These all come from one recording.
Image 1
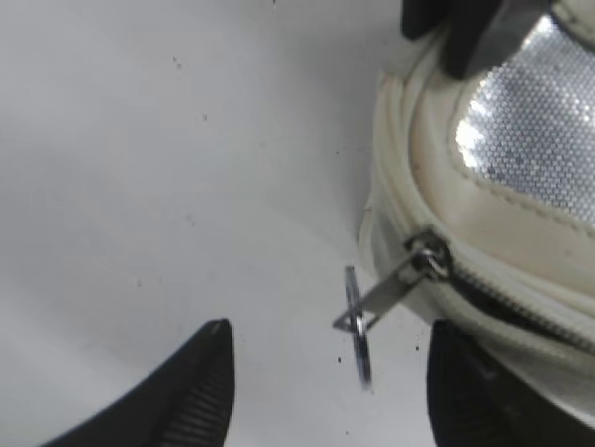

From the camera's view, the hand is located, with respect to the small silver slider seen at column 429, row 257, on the left.
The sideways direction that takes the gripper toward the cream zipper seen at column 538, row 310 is right.
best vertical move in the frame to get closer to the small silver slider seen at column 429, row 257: up
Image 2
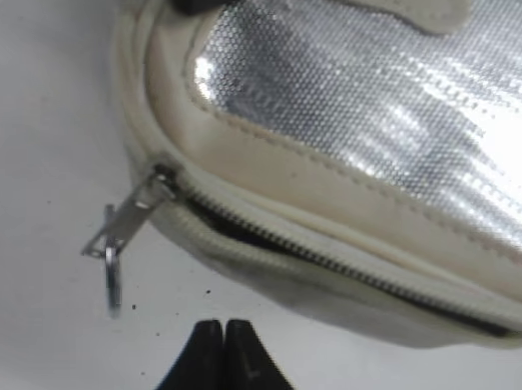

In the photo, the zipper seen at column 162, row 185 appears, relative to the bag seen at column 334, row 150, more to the left.
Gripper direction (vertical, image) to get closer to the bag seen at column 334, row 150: up.
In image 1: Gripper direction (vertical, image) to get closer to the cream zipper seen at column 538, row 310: up.
